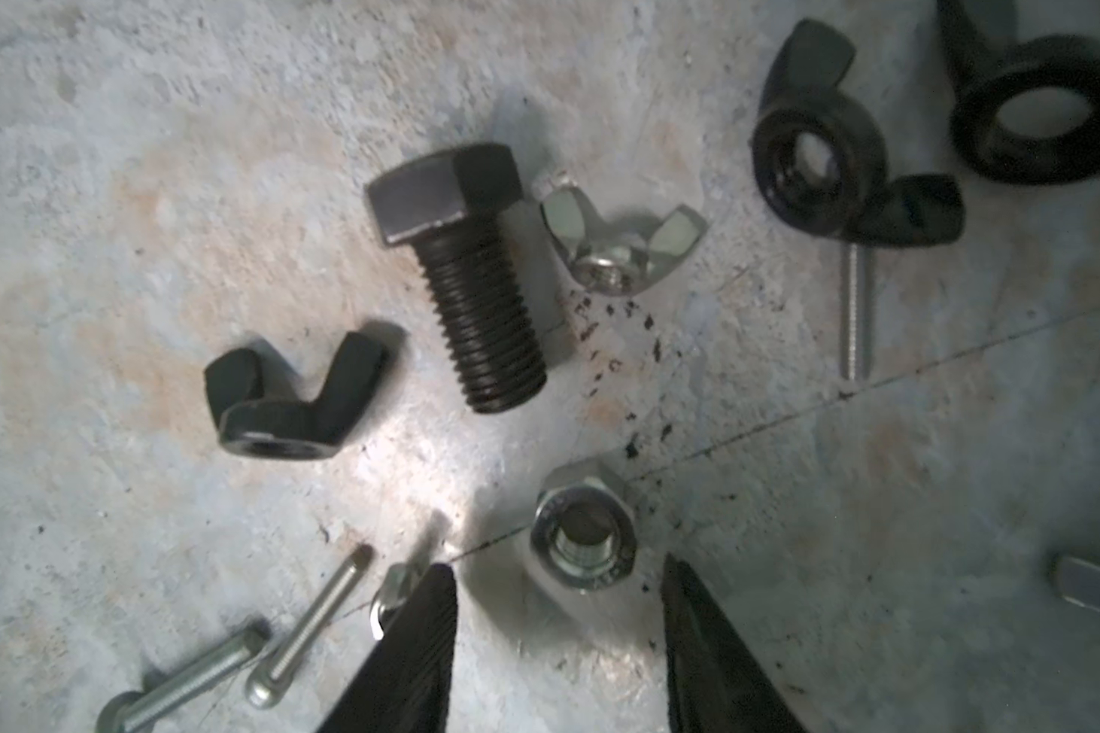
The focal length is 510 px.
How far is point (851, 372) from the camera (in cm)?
8.8
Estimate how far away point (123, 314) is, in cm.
10.9
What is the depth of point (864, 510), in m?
0.090
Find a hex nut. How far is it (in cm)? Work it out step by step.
Location: (581, 533)
Edge pixels: (530, 540), (633, 514)
Span in the image = sqrt((633 - 530)^2 + (540 - 514)^2) = 106 px
Real span: about 1.9 cm
Distance from the camera = focal length * real span / span in the image = 510 * 1.9 / 106 = 9.1 cm
